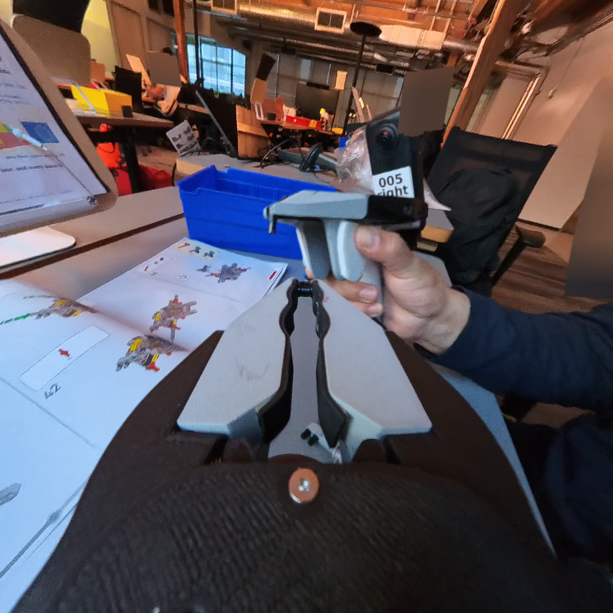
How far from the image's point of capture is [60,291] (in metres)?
0.31

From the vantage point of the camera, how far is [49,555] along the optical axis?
13.4cm

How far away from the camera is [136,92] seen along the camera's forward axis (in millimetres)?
3496

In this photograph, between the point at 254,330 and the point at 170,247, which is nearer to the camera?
the point at 254,330

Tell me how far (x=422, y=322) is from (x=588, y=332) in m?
0.19

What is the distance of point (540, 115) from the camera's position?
4.60 m

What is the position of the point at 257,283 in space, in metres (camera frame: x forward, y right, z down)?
(0.388, -0.074, -0.034)

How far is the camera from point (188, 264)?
0.40 m

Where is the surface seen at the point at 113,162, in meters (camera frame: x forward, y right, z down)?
(2.487, -1.869, -1.388)

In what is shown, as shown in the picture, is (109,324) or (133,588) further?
(109,324)

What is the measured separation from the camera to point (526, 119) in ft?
16.24

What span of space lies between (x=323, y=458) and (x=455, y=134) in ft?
5.13

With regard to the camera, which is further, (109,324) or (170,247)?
(170,247)

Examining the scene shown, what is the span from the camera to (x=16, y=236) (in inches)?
14.82

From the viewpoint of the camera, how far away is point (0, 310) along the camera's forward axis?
20.5 centimetres

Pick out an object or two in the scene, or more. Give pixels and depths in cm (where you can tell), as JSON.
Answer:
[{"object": "monitor", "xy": [40, 139], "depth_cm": 32.6}, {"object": "grey table", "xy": [109, 238], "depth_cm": 42.8}, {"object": "blue plastic bin", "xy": [232, 205], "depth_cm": 41.6}, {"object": "open instruction booklet", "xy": [132, 318]}]

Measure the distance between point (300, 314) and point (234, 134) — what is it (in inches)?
30.47

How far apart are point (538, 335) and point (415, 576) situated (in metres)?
0.31
